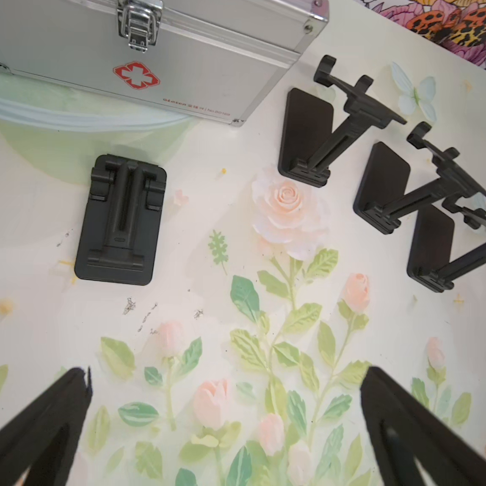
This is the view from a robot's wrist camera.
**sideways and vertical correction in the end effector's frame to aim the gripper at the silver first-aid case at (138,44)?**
6.9 cm to the left / 10.4 cm up

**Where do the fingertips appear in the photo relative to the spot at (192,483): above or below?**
above

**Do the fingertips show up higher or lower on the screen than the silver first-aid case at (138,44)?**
lower

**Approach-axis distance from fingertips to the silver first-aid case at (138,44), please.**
19.2 cm

